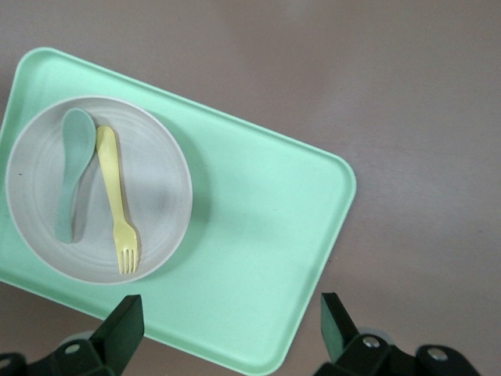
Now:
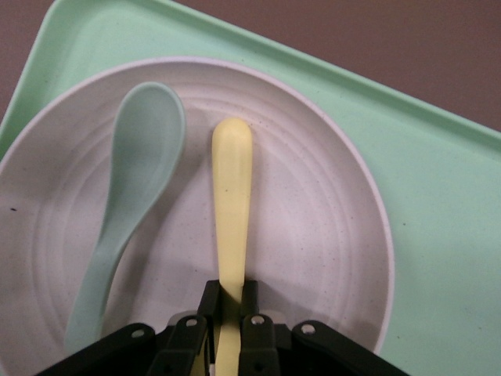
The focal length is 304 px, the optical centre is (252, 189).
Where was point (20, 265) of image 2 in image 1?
[28, 201]
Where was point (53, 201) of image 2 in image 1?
[39, 169]
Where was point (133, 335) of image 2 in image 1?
on the gripper
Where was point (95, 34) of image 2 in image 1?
[47, 78]
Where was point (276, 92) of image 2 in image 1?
[134, 108]
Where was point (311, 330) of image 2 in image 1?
on the gripper
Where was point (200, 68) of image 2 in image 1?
[96, 100]
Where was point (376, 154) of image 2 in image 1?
[196, 132]
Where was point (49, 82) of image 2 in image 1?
[27, 107]
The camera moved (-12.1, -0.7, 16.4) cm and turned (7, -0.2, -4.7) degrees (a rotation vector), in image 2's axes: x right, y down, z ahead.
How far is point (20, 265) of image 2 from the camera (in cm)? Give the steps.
Match in image 1: (28, 201)
Lens distortion: small
Corrected for the turn = (28, 201) rotated by (-7, 0.2, 4.7) degrees = (26, 220)
Shift in y = 220 - 265 = -45 px
Pixels from centre = 220 - 189 = 31 px
Depth = (focal length * move down - pixels from centre * move ahead) / shift = (304 * (-0.7) - 31 * 16.4) / (-45) = (-212.8 - 508.4) / (-45) = -721.2 / (-45) = 16.0 cm
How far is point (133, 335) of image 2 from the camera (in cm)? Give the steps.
Match in image 1: it moves with the camera, so can't triangulate
Estimated depth ≈ 10.8 cm
